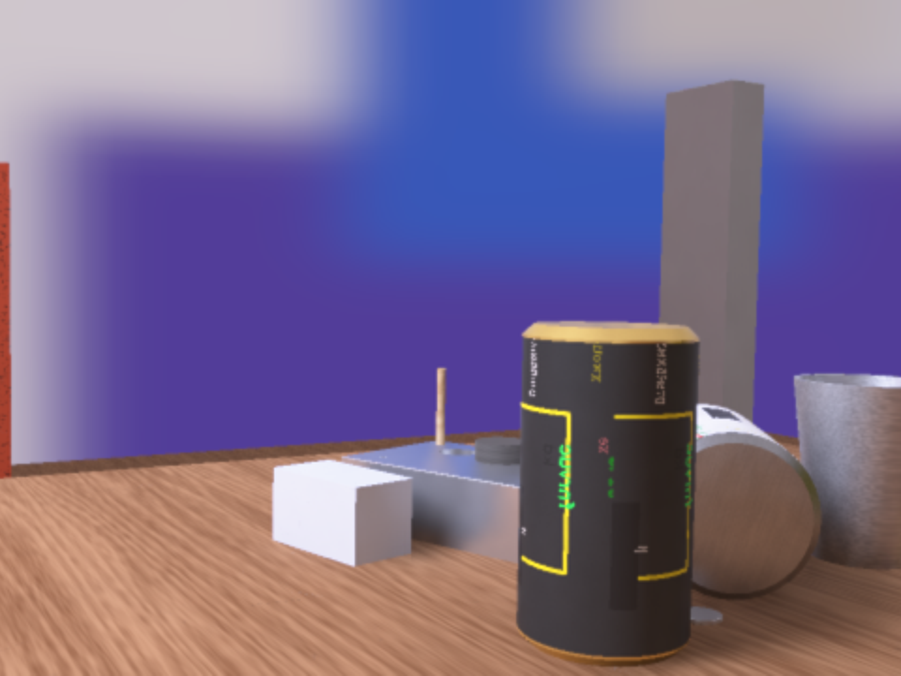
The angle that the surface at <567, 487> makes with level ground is 90°.
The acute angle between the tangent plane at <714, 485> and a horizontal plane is 90°.
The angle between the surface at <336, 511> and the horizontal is 90°.
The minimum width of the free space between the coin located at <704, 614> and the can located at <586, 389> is 1.1 centimetres.
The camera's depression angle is 3°.
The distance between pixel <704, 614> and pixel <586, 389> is 12.8 centimetres.
